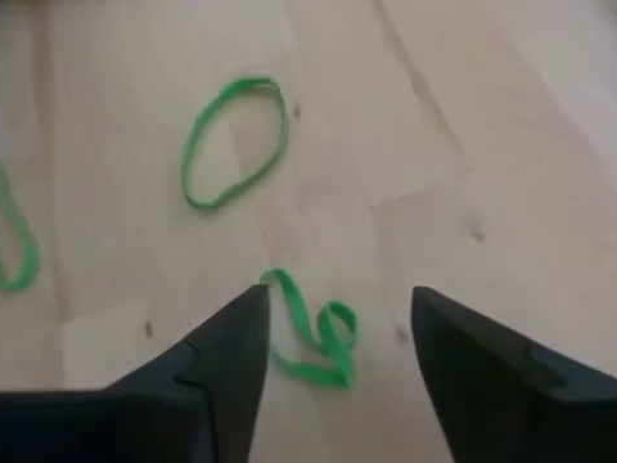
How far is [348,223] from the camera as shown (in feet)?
0.583

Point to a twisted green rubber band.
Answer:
[334,346]

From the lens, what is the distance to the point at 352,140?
19.1 centimetres

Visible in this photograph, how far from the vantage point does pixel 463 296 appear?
0.534ft

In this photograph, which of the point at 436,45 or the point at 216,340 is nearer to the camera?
the point at 216,340

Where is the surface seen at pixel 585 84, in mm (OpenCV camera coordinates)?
(125, -67, 190)

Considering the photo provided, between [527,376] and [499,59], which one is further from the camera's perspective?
[499,59]

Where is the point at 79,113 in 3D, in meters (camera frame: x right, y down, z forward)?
(-0.118, -0.060, 0.213)

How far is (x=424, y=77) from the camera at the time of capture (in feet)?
0.654

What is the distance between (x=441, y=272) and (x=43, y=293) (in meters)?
0.170

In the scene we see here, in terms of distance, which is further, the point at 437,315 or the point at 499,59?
the point at 499,59

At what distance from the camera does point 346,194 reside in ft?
0.598

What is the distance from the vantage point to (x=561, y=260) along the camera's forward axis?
0.164 meters

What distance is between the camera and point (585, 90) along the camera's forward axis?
18.9cm

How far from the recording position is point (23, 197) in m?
0.198

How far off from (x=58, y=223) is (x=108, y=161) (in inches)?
1.45

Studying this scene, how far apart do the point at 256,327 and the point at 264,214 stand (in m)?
0.101

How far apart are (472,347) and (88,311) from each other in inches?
6.26
